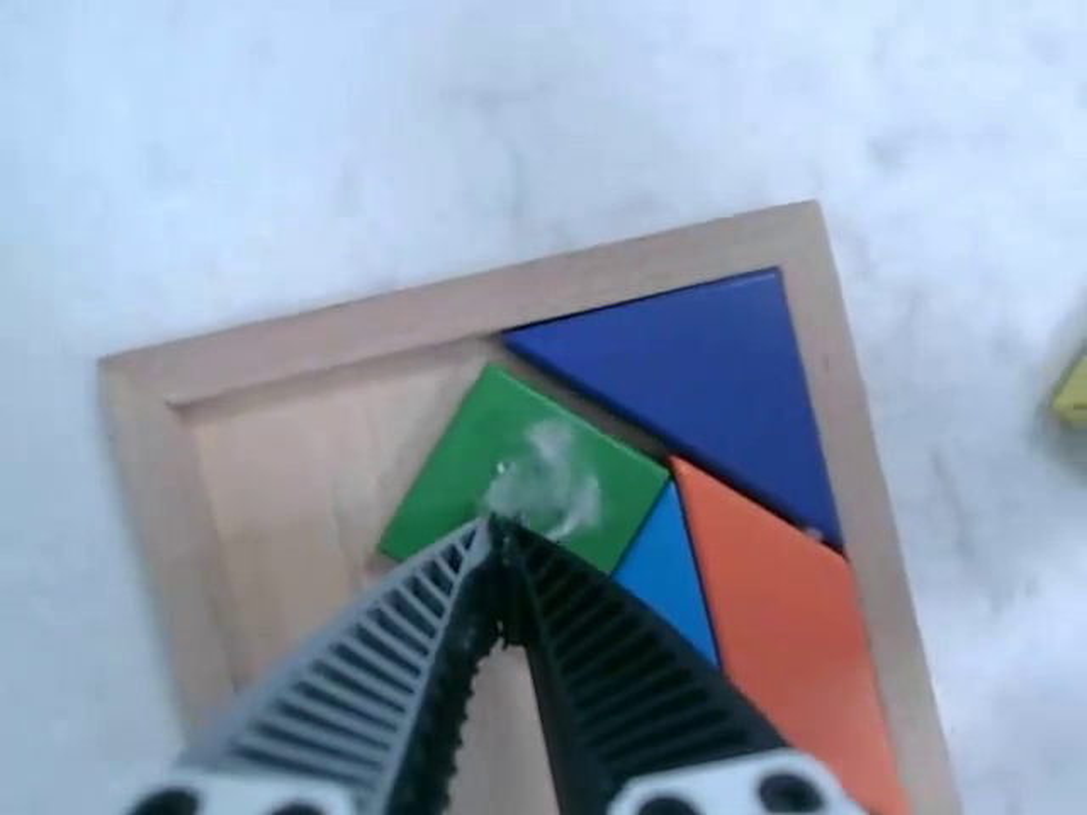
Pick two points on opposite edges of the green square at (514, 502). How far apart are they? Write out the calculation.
True size ~ 3.3 cm
Edge pixels: (432, 453), (615, 564)
Size in the image = sqrt((615 - 432)**2 + (564 - 453)**2) = 214 px
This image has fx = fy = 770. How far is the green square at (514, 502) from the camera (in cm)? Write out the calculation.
Distance = focal length * true size / size in the image = 770 * 3.3 / 214 = 11.9 cm
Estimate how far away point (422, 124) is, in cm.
12.0
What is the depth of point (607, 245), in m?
0.12
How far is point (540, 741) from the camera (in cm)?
12.5
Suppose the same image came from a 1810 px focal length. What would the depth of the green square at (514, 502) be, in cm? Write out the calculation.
Distance = focal length * true size / size in the image = 1810 * 3.3 / 214 = 27.9 cm
